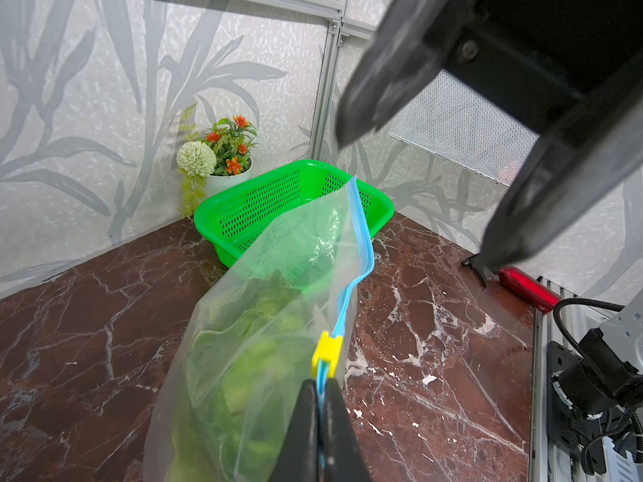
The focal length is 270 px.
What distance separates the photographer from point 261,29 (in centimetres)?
56.9

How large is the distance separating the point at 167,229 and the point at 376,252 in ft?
1.478

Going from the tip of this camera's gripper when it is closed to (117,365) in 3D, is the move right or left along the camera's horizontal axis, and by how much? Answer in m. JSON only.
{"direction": "left", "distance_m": 0.269}

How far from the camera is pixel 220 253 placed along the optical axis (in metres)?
0.480

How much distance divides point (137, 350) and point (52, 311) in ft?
0.457

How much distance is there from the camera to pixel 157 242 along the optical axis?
1.713 feet

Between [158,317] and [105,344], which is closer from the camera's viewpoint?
[105,344]

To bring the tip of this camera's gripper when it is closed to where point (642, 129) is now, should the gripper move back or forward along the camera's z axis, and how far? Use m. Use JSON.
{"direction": "back", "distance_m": 0.042}

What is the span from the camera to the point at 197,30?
18.62 inches

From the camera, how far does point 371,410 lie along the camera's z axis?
0.378 meters

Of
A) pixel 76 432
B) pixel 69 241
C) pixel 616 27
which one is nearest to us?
pixel 616 27

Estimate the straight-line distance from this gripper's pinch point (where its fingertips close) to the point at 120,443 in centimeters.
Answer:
34.5

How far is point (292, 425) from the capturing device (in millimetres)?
73

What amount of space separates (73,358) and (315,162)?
556mm

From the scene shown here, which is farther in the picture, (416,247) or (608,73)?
(416,247)

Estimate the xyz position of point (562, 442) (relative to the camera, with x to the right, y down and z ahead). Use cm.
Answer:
(34.8, 27.2, 38.7)

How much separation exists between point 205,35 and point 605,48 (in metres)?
0.579

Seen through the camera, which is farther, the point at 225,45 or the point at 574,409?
the point at 225,45

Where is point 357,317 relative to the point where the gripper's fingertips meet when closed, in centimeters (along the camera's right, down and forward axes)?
(6.5, 7.9, 39.4)

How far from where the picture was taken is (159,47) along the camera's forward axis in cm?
44.0

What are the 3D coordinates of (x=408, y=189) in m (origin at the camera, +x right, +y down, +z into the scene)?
(0.258, -0.142, 0.797)

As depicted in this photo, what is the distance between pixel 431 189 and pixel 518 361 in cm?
44.2

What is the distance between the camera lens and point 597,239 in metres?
0.592

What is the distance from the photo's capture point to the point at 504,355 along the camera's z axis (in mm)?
489

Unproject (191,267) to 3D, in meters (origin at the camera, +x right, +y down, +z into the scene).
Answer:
(-0.237, 0.045, 0.496)

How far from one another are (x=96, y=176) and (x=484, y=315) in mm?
752

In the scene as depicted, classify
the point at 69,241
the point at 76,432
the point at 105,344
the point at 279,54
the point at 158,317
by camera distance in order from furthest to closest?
the point at 279,54 → the point at 69,241 → the point at 158,317 → the point at 105,344 → the point at 76,432
